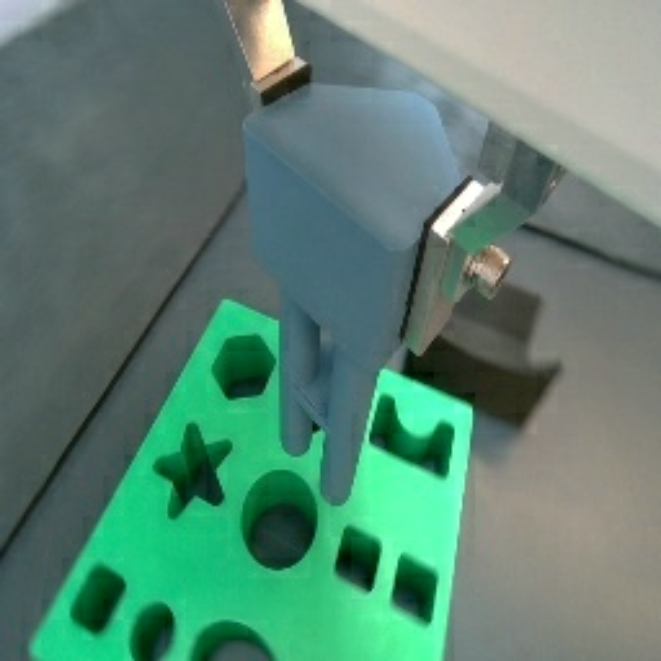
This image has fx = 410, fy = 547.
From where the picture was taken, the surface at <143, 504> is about 0.277 m away.
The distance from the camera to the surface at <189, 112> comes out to 0.445 m.
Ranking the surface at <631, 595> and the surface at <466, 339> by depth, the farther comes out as the surface at <466, 339>.
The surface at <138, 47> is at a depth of 0.382 m.
